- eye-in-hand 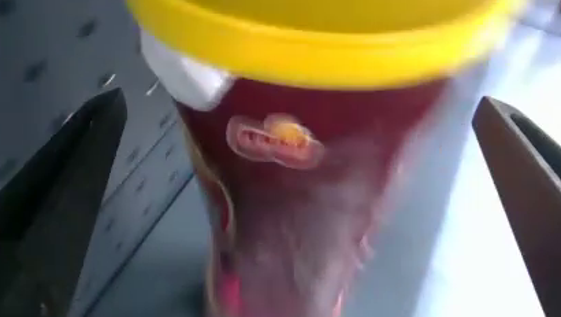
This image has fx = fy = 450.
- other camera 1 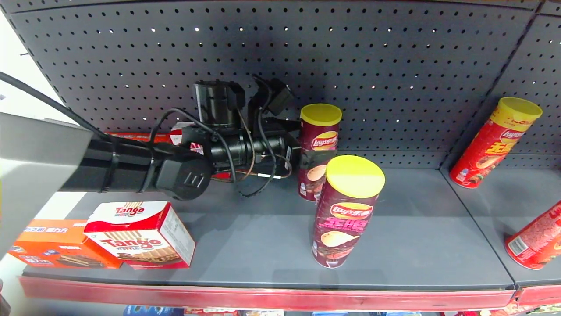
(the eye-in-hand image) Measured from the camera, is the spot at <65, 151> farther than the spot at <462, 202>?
No
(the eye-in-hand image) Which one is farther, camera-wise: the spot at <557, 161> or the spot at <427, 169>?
The spot at <427, 169>, I'd say.
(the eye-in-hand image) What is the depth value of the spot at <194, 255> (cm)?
The camera is 26.0 centimetres from the spot at <194, 255>.
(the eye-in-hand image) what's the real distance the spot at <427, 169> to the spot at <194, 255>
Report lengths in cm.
roughly 17.2 centimetres
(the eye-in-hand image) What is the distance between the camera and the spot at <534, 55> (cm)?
Looks like 41.2 centimetres.
